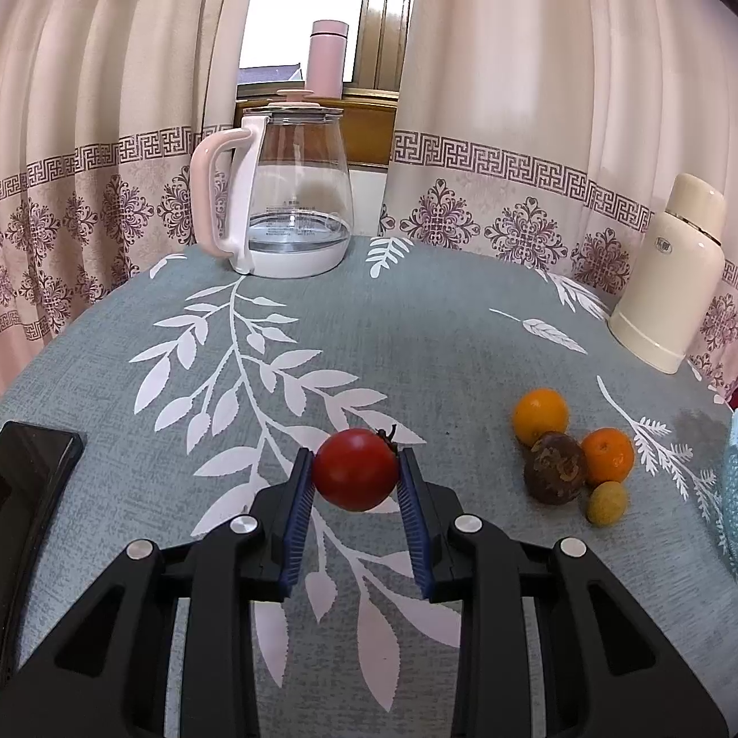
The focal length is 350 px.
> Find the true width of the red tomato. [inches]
1.1
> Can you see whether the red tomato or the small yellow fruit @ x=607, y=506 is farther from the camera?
small yellow fruit
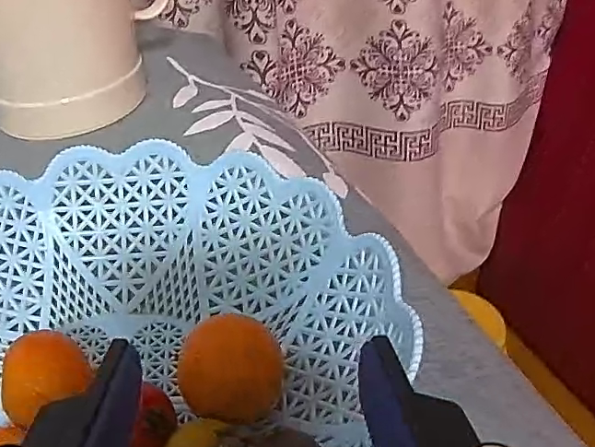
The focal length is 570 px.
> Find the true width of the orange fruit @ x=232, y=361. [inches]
1.4
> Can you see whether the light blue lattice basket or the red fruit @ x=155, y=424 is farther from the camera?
light blue lattice basket
